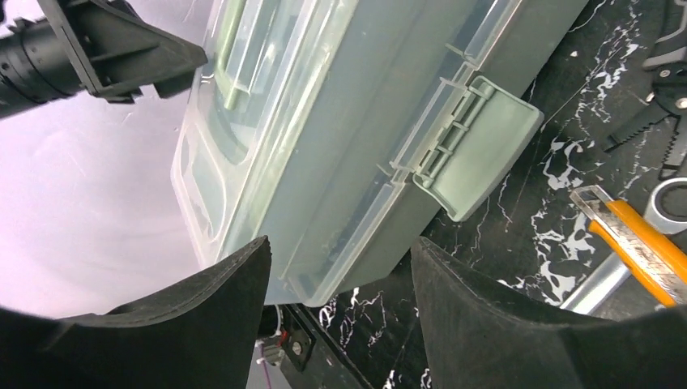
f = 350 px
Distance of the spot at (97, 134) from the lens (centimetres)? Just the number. 60.6
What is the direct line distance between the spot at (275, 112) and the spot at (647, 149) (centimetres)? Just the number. 26.0
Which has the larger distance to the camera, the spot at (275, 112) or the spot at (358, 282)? spot at (358, 282)
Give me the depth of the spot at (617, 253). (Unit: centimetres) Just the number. 23.7
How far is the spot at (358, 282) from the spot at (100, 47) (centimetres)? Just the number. 29.5
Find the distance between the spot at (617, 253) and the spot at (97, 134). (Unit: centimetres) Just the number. 73.4
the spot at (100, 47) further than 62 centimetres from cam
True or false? false
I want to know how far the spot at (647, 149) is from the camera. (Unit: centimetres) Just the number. 24.5
